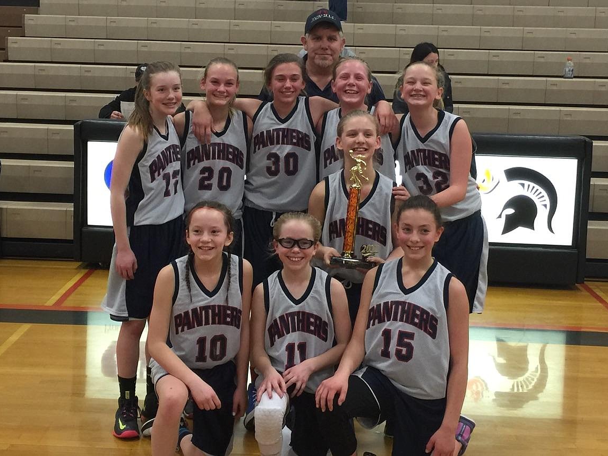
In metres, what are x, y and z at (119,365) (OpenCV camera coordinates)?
(-0.71, 0.52, 2.93)

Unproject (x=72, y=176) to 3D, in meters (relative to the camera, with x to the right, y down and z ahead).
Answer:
(-1.83, -0.41, 6.06)

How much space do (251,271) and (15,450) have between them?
104cm

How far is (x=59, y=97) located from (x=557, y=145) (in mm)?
4368

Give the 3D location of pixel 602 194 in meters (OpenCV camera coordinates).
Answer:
(2.27, -0.25, 5.83)

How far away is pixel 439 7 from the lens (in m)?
8.39

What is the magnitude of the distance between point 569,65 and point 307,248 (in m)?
5.78

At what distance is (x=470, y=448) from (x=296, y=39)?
5823 mm

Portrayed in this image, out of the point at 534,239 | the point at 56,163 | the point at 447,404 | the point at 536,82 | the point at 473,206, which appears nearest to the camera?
the point at 447,404

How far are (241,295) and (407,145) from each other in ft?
2.70

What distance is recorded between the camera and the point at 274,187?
305 cm

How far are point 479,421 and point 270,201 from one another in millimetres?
1221

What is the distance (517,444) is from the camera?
114 inches

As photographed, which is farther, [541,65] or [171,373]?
[541,65]

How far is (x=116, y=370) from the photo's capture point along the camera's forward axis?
3.53m

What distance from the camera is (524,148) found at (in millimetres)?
5096

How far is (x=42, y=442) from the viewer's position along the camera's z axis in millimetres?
2774

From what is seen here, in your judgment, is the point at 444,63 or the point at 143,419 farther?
the point at 444,63

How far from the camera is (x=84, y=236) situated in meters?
5.34

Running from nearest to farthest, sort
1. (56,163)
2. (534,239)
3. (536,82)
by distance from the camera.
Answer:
(534,239)
(56,163)
(536,82)

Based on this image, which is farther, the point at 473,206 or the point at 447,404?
the point at 473,206

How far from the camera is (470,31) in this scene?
8029 millimetres

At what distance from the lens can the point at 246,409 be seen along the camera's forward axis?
2.88 meters
